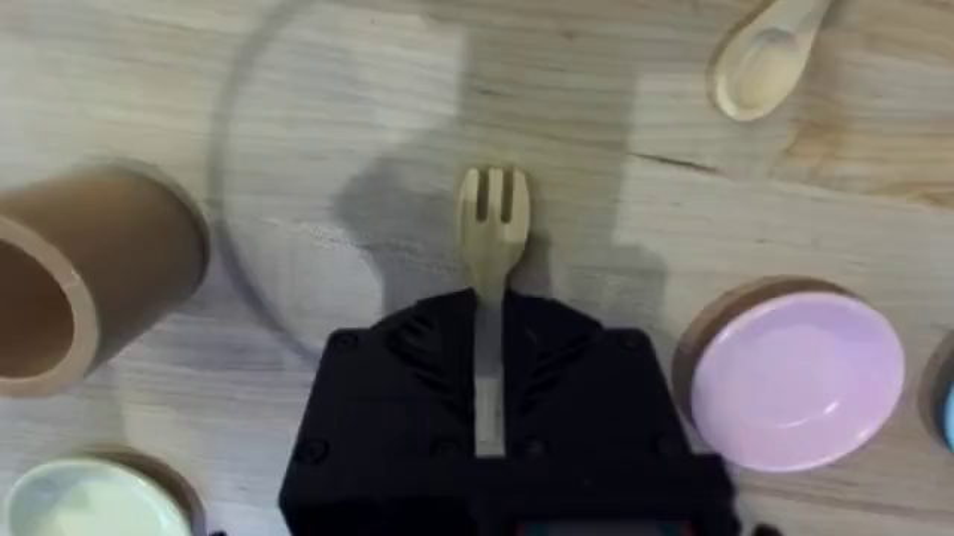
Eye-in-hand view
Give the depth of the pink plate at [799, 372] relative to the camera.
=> The depth is 8.3 inches.
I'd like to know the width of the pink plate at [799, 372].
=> About 3.1 inches across.
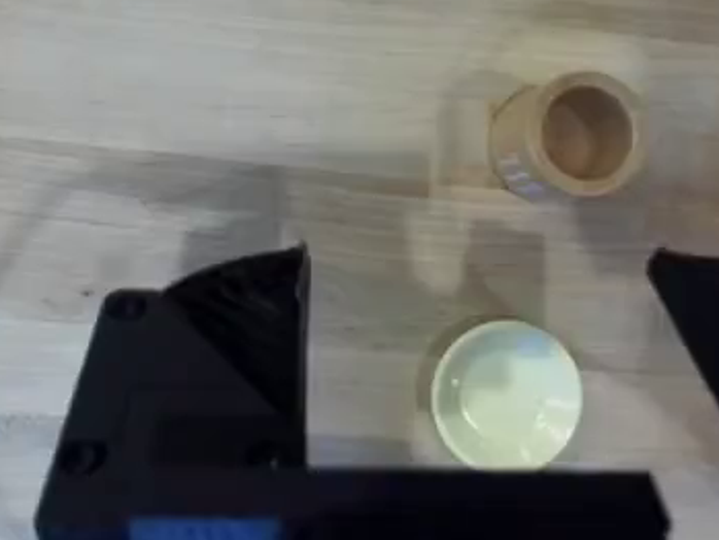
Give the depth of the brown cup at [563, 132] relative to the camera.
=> The depth is 15.3 inches.
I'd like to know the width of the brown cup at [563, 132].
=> About 2.7 inches across.
